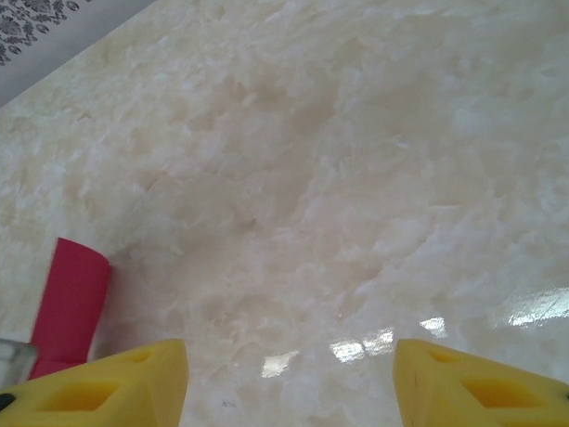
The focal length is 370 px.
Which is farther away in this picture, the spot at pixel x=224, y=7 or the paper at x=71, y=298? I'd go with the spot at pixel x=224, y=7.
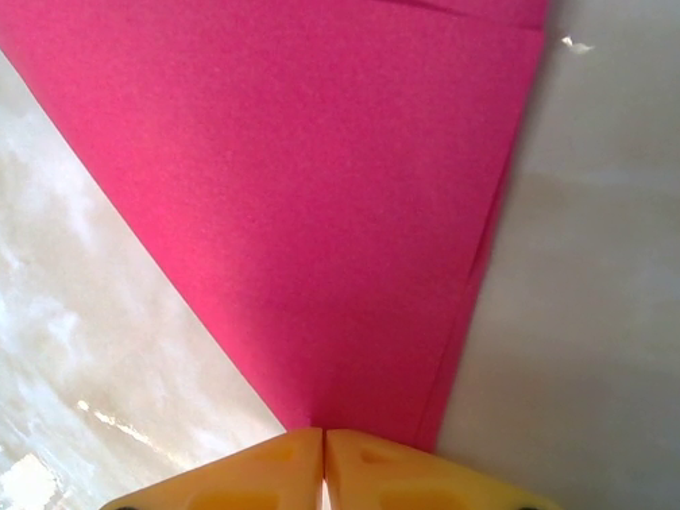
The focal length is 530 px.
Which is farther away in this picture, the matte magenta sheet at x=340, y=192 or the spot at pixel x=146, y=439? I'd go with the spot at pixel x=146, y=439.
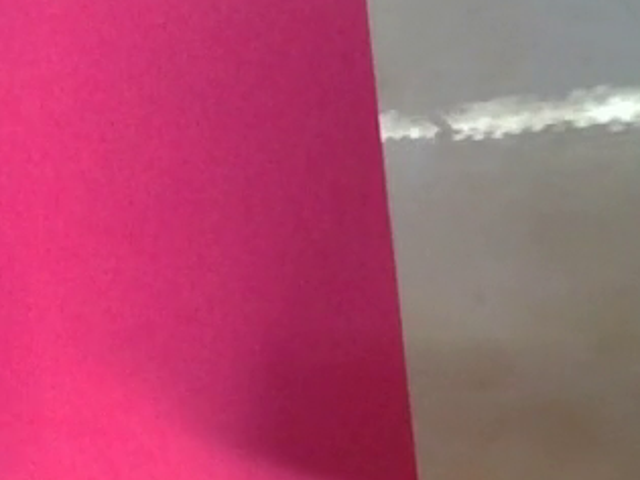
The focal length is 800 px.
Which is farther away in this picture, the spot at pixel x=580, y=413 or the spot at pixel x=257, y=438? I'd go with the spot at pixel x=257, y=438.
